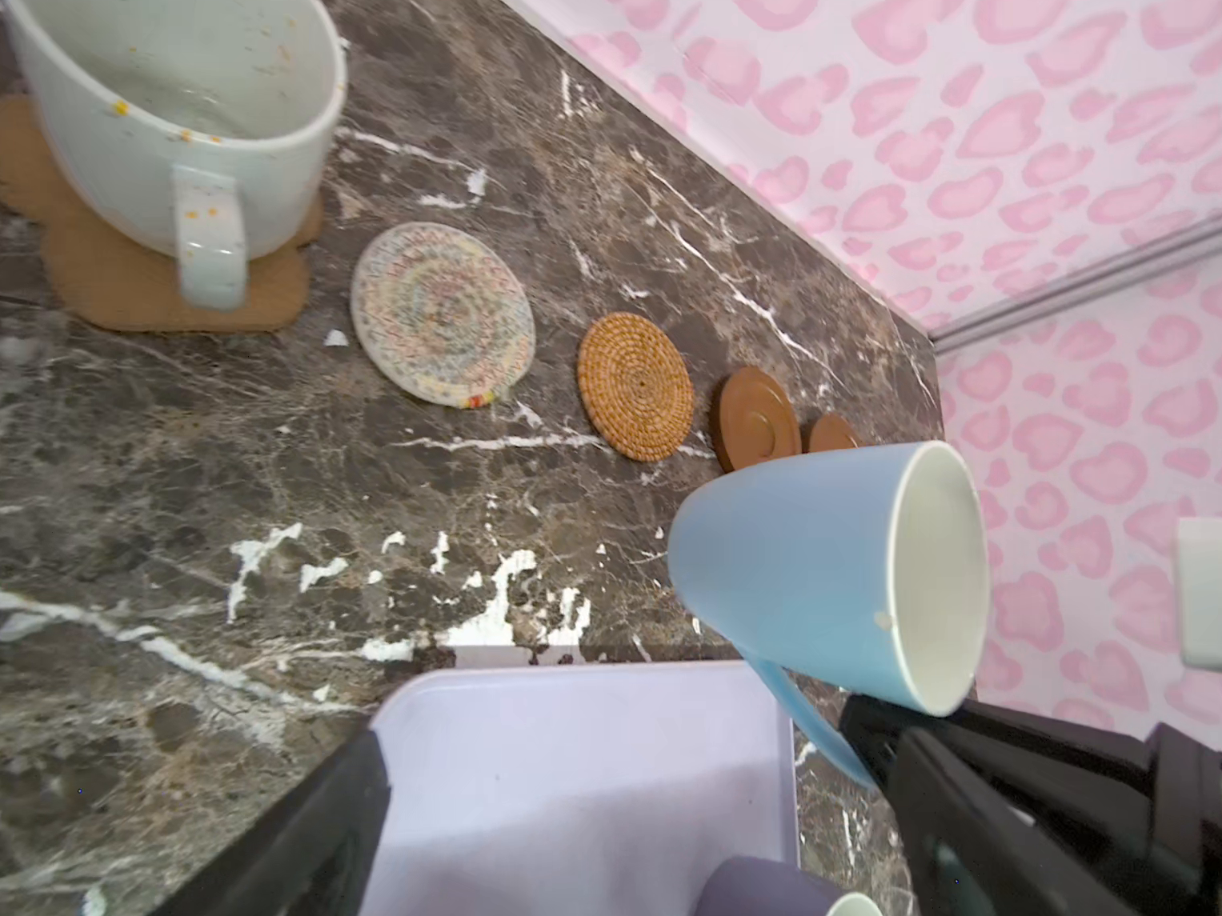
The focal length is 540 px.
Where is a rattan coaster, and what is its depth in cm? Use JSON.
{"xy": [638, 384], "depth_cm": 39.7}
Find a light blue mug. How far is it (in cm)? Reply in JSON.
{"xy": [819, 574], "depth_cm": 17.1}
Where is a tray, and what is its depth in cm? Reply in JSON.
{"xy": [552, 788], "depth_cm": 29.7}
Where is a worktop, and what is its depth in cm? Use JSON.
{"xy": [137, 514], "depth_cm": 21.7}
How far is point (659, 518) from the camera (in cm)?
38.9
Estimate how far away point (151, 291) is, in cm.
23.0
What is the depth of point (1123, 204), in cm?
59.5
